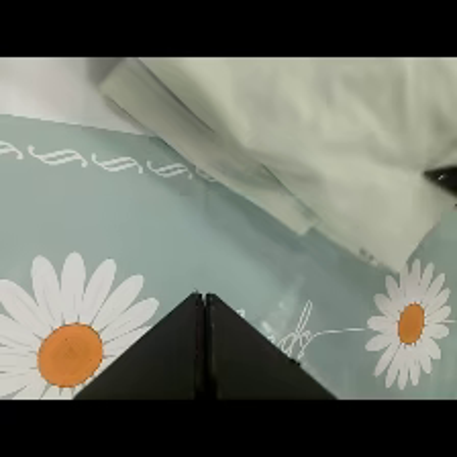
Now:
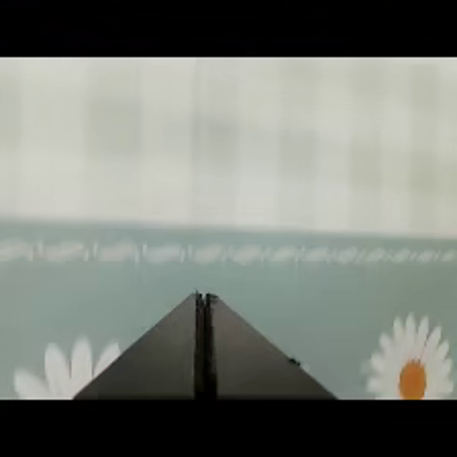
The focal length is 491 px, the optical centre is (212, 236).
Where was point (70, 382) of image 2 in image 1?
[59, 295]
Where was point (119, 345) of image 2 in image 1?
[115, 262]
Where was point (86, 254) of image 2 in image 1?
[85, 158]
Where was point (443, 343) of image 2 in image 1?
[444, 290]
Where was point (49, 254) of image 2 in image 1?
[43, 153]
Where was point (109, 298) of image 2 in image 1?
[107, 210]
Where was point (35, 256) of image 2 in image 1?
[27, 154]
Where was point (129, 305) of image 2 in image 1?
[128, 219]
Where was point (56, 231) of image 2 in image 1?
[51, 128]
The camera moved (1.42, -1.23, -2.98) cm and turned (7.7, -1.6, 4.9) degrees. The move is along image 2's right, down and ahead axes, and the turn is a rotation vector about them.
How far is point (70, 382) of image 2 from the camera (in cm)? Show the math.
Match in image 1: (59, 295)
Lens distortion: small
Without the rotation = (59, 295) rotated by (-7.7, 1.6, -4.9) degrees = (78, 375)
Disparity in x = 78 - 70 = 8 px, too small to triangulate
Depth ~ 31.0 cm
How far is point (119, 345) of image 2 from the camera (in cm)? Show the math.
Match in image 1: (115, 262)
Lens distortion: small
Without the rotation = (115, 262) rotated by (-7.7, 1.6, -4.9) degrees = (133, 336)
Disparity in x = 133 - 119 = 14 px
Pixels from centre = 133 - 212 = -79 px
Depth = (focal length * move right - pixels from centre * move ahead) / disparity = (491 * 1.42 - (-79) * (-2.98)) / 14 = (697.22 - 235.42) / 14 = 461.8 / 14 = 33.0 cm
